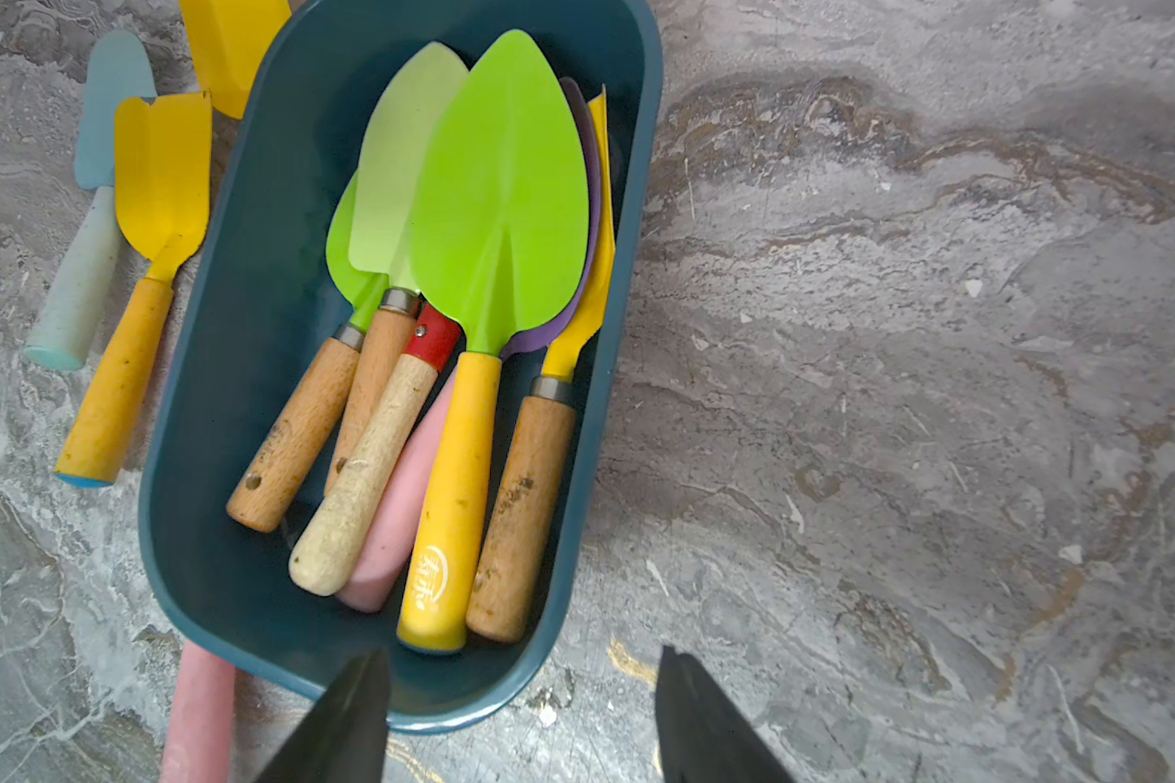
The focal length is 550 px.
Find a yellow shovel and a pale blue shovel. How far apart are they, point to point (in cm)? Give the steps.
Yellow shovel: at (165, 129), depth ≈ 30.4 cm
Pale blue shovel: at (57, 346), depth ≈ 27.8 cm
Difference in the image plane ≈ 12.0 cm
Depth difference = 30.4 - 27.8 = 2.6 cm
Straight-line distance = √(difference in the image plane² + depth difference²) = √(12.0² + 2.6²) = 12.3 cm
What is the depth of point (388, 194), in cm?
24.7
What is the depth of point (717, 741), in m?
0.070
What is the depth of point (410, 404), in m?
0.219
